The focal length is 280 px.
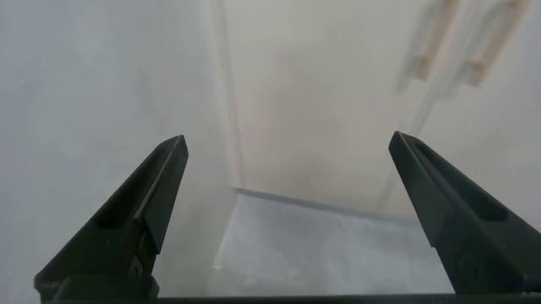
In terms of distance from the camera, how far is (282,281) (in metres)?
0.76

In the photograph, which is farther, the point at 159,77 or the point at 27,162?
the point at 159,77

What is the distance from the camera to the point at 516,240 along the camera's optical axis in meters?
0.08

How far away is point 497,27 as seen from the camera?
15.13 inches

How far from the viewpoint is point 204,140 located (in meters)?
0.58

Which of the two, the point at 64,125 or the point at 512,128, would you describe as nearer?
the point at 64,125

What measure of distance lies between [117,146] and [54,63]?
4.84 inches

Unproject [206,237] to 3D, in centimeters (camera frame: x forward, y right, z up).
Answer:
(70.0, -16.1, -20.9)

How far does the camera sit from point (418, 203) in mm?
117

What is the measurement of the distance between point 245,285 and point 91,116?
0.61m

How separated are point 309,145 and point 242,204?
378 millimetres

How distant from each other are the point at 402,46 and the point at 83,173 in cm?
47.7

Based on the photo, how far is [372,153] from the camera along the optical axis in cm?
59.6

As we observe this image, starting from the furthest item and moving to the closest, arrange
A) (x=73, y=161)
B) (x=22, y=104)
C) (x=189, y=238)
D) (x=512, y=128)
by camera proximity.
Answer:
(x=189, y=238), (x=512, y=128), (x=73, y=161), (x=22, y=104)

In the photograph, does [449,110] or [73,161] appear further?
[449,110]

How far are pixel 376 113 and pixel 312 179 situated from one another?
243 mm

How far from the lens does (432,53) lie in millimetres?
428

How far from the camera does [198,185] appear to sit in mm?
593

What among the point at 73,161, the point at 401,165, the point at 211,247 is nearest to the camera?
the point at 401,165

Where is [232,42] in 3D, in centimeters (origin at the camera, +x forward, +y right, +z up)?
(49.7, -6.7, 20.2)

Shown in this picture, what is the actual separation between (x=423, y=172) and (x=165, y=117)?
1.328 ft

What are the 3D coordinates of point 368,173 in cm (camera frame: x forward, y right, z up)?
(64.0, 22.8, -4.3)

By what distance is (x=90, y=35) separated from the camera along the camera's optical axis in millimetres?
292
